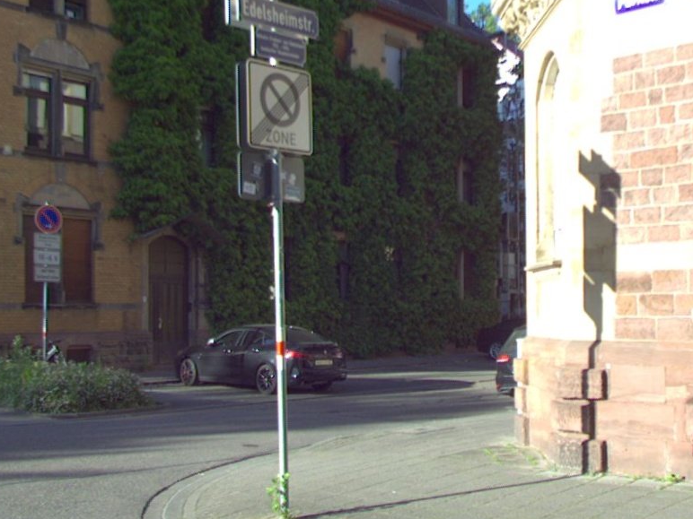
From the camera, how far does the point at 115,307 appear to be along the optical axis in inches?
897

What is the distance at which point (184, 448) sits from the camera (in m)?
11.2

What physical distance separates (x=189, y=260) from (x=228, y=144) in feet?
11.0

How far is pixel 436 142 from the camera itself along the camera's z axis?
31.8 metres

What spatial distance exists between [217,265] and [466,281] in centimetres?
1178

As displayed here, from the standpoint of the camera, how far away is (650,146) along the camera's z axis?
746 centimetres

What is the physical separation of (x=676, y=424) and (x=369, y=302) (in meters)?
22.1

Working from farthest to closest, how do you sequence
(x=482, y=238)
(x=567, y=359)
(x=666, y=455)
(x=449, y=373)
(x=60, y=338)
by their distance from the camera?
(x=482, y=238) → (x=449, y=373) → (x=60, y=338) → (x=567, y=359) → (x=666, y=455)

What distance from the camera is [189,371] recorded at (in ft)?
67.2

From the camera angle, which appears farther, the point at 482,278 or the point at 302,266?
the point at 482,278

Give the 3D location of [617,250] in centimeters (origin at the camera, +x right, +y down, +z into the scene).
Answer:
(233, -7, 760)

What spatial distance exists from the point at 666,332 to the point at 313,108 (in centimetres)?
336

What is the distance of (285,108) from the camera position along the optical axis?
648cm

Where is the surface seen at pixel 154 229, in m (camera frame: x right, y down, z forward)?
(-4.85, -0.74, 23.01)

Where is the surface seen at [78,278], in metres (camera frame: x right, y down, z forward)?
(-6.57, 0.47, 22.36)

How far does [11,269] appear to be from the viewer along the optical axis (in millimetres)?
20978

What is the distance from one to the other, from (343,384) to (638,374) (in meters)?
12.3

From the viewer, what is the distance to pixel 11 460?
10013mm

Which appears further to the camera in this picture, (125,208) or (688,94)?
(125,208)

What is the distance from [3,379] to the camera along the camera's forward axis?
17043 millimetres

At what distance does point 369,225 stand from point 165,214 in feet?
28.1

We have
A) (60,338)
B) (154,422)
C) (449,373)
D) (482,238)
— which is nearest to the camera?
(154,422)

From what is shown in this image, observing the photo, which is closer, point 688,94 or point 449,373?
point 688,94
